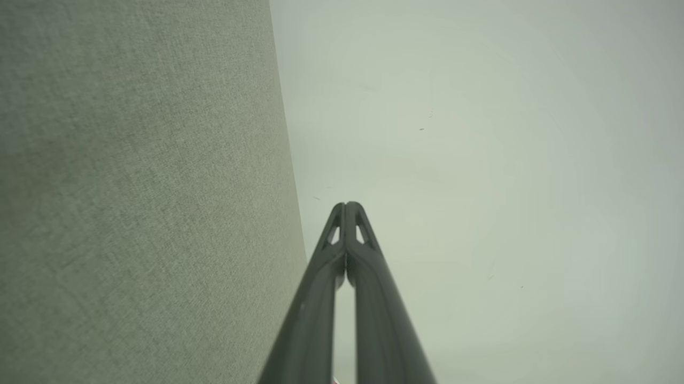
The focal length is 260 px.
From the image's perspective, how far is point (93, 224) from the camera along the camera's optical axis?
0.129 m

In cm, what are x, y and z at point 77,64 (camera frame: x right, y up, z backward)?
(-13.1, 6.9, -11.9)

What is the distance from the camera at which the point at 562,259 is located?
60.6 centimetres

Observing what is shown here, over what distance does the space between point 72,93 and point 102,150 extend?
0.030m

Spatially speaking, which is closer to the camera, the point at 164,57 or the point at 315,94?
the point at 164,57

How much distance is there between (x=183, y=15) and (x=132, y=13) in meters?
0.057

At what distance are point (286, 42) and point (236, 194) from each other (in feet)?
1.209

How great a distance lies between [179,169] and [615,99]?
2.325 feet

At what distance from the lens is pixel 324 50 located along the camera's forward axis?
497 millimetres

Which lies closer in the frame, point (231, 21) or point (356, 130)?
point (231, 21)

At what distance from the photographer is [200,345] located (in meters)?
0.210

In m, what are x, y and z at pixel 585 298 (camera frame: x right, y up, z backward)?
(0.630, -0.249, -0.642)

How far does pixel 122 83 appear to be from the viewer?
0.144 meters

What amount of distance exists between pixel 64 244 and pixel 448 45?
571 mm

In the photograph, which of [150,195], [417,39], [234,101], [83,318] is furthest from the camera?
[417,39]

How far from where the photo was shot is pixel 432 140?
1.732 feet

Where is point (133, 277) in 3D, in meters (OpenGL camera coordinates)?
(-0.126, -0.045, -0.152)

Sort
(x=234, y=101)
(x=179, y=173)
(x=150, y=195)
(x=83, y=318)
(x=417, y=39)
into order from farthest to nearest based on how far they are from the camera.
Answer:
(x=417, y=39), (x=234, y=101), (x=179, y=173), (x=150, y=195), (x=83, y=318)

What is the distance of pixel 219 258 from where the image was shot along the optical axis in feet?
0.791

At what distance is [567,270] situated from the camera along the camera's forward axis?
0.615 meters

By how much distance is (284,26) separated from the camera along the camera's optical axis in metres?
0.479

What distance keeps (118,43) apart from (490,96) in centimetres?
54.5

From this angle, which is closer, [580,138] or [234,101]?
[234,101]
